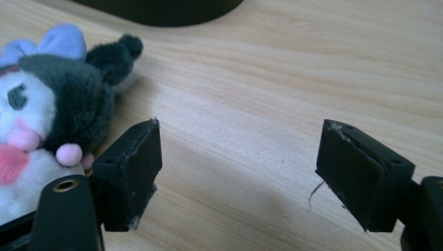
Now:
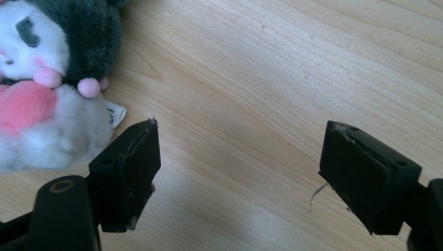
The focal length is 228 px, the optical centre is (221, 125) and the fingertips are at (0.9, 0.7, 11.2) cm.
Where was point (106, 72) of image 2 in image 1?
[91, 143]
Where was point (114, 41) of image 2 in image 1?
[105, 109]
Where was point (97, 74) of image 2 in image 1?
[81, 142]
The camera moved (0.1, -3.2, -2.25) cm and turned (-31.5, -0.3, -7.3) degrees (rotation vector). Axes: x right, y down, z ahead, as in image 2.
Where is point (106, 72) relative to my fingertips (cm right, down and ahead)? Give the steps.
Same point in image 1: (91, 143)
Lens distortion: small
Corrected for the turn = (91, 143) rotated by (31.5, 0.3, 7.3) degrees = (82, -11)
Parallax in y = -11 - 72 = -83 px
Pixels from centre = -11 - 125 = -136 px
Depth = (focal length × move down - pixels from centre × move ahead) / parallax = (228 × (-3.2) - (-136) × (-2.25)) / (-83) = (-729.6 - 306) / (-83) = -1035.6 / (-83) = 12.5 cm
Right of the camera = (x - centre x) × depth / focal length = (106 - 221) × 12.5 / 228 = -6.3 cm
Down from the camera = (y - centre y) × depth / focal length = (72 - 125) × 12.5 / 228 = -2.9 cm
Offset = (right, down, depth) - fingertips = (-6.3, -2.9, 12.5) - (0.9, 0.7, 11.2) = (-7.2, -3.6, 1.3) cm
Between the fingers? no
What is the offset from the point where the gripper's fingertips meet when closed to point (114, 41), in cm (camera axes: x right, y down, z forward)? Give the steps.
Same point in image 1: (105, 109)
Lens distortion: small
Corrected for the turn = (105, 109) rotated by (31.5, 0.3, 7.3) degrees = (91, -58)
Parallax in y = -58 - 41 = -99 px
Pixels from centre = -58 - 125 = -183 px
Depth = (focal length × move down - pixels from centre × move ahead) / parallax = (228 × (-3.2) - (-183) × (-2.25)) / (-99) = (-729.6 - 411.75) / (-99) = -1141.35 / (-99) = 11.5 cm
Right of the camera = (x - centre x) × depth / focal length = (114 - 221) × 11.5 / 228 = -5.4 cm
Down from the camera = (y - centre y) × depth / focal length = (41 - 125) × 11.5 / 228 = -4.2 cm
Offset = (right, down, depth) - fingertips = (-5.4, -4.2, 11.5) - (0.9, 0.7, 11.2) = (-6.3, -4.9, 0.3) cm
Between the fingers? no
